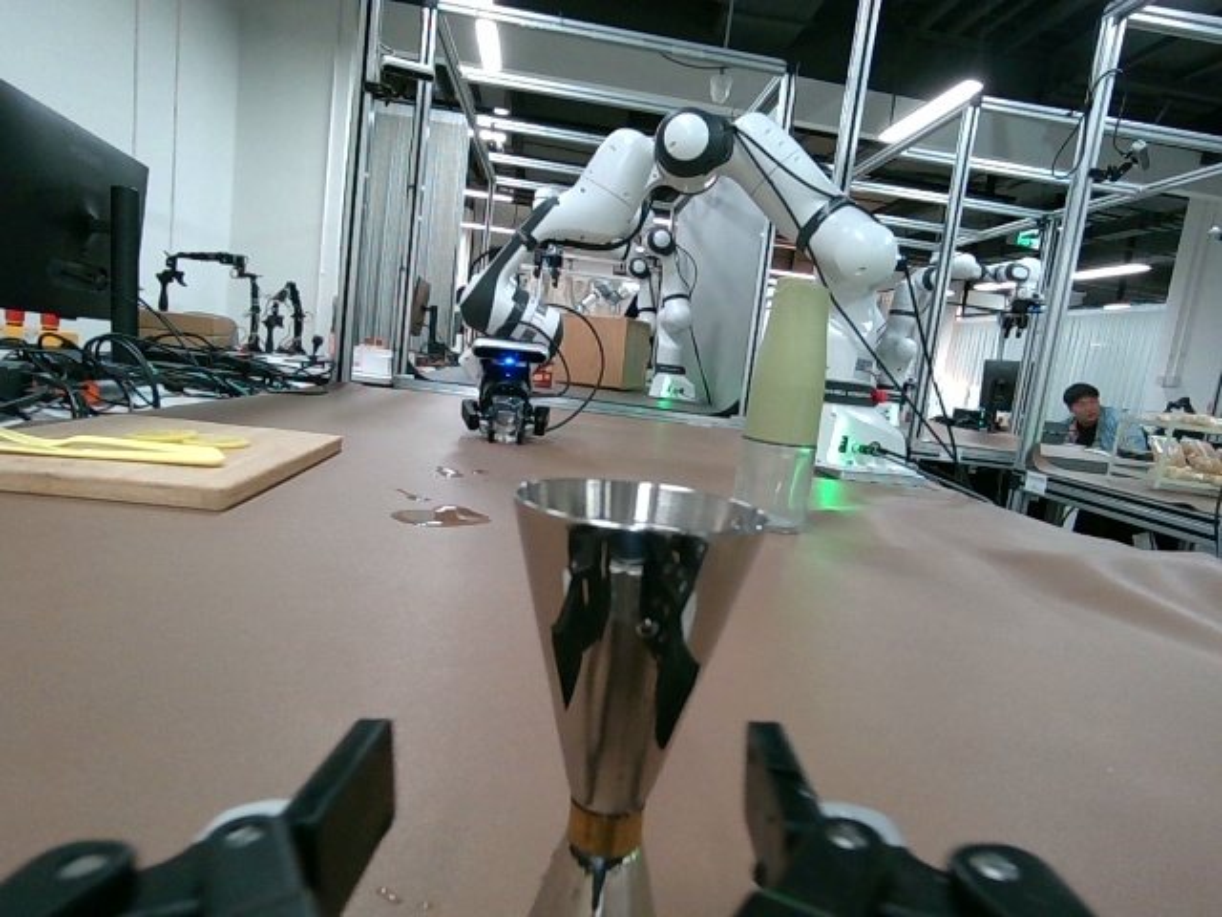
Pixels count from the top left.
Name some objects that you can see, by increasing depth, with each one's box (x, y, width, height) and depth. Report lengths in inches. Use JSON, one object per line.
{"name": "silver metal jigger", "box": [516, 480, 250, 437], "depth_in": 4.5}
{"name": "yellow plastic utensil", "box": [0, 430, 225, 38], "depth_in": 22.3}
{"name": "wooden cutting board", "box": [0, 415, 342, 95], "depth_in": 26.2}
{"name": "clear glass cup", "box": [733, 437, 82, 96], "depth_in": 27.1}
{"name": "yellow plastic utensil", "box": [126, 430, 124, 21], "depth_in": 27.2}
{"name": "black computer monitor", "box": [0, 80, 149, 254], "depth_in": 47.8}

